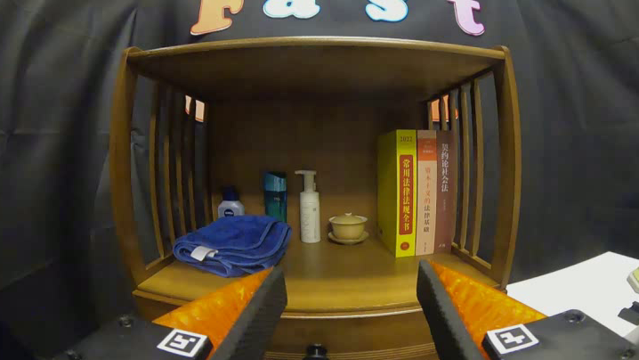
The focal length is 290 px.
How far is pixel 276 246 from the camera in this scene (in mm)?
499

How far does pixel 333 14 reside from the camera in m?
0.845

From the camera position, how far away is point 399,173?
53.0cm

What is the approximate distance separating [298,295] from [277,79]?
0.425 m

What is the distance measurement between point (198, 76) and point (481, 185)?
0.536m

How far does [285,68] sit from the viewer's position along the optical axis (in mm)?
442

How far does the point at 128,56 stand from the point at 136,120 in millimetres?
815

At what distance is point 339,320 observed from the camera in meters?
0.352

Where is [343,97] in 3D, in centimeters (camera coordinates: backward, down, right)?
(-65.9, -22.1, 5.3)

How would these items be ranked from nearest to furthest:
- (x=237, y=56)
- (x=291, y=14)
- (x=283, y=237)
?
1. (x=237, y=56)
2. (x=283, y=237)
3. (x=291, y=14)

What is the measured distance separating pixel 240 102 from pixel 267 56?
331 mm

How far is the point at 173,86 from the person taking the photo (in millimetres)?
492

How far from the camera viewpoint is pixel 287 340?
1.207 feet

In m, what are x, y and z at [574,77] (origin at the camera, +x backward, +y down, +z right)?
(-0.822, -0.484, 1.097)

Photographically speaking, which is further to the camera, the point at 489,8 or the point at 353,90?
the point at 489,8

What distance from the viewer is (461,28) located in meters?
0.868

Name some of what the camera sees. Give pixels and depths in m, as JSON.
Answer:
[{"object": "teal box", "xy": [275, 194], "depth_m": 0.640}, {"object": "lidded cup", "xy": [348, 227], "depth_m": 0.619}, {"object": "small bottle", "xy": [230, 203], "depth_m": 0.662}, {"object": "wooden countertop", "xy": [344, 272], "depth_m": 0.489}, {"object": "white pump bottle", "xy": [309, 207], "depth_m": 0.664}, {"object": "dark round knob", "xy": [315, 357], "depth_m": 0.354}]

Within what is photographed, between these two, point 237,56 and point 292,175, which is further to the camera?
point 292,175
